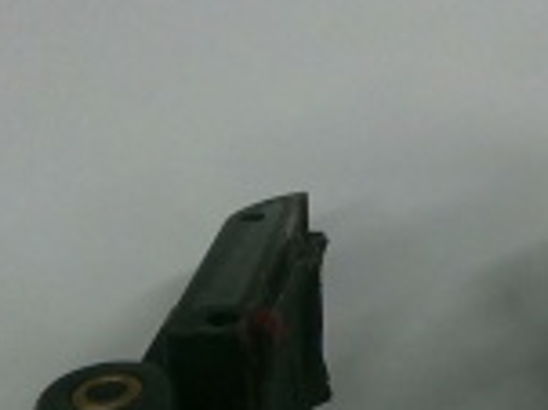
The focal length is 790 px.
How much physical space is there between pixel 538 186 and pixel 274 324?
0.218 feet

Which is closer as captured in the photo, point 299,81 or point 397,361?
point 397,361

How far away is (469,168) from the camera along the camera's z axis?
5.04 inches

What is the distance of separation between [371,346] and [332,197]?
0.027m

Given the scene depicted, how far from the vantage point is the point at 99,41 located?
0.512ft

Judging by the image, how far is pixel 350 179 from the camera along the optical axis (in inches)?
5.15

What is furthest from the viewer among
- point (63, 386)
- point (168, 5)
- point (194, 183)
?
point (168, 5)

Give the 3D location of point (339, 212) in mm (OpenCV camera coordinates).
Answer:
(11, 1, 128)

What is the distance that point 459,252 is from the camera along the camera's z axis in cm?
12.1

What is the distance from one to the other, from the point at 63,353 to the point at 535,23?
9.9 centimetres

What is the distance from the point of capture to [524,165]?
0.415 ft

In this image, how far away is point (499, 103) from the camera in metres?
0.134

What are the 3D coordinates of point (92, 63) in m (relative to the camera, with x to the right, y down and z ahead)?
(-0.033, -0.026, 0.153)

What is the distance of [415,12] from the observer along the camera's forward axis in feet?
0.483

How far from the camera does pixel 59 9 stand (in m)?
0.162

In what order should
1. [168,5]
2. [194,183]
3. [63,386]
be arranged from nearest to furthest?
[63,386]
[194,183]
[168,5]

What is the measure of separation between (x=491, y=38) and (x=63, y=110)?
78mm

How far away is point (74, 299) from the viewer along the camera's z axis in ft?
0.421

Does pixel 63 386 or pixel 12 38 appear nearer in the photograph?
pixel 63 386

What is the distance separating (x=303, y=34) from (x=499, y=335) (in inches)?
2.69

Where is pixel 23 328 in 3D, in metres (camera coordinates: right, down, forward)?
(-0.038, 0.019, 0.127)

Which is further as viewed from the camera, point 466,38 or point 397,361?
point 466,38
